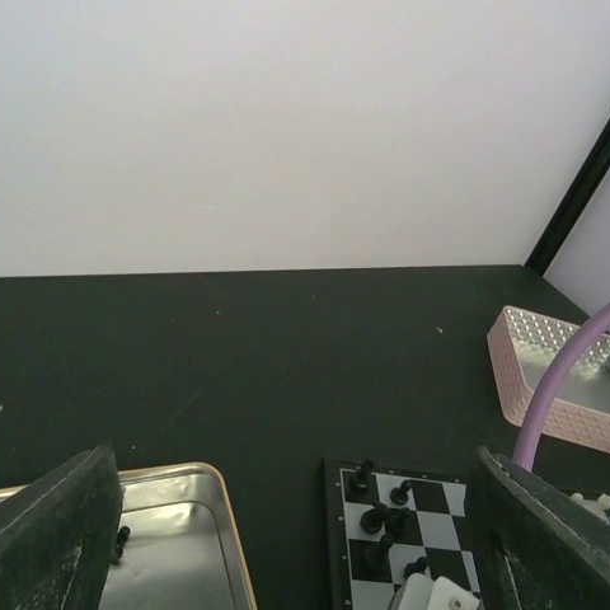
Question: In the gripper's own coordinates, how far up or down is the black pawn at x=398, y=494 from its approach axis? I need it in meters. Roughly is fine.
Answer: down: 0.25

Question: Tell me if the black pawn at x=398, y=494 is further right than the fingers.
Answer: yes

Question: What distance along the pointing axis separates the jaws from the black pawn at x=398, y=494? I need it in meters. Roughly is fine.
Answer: 0.24

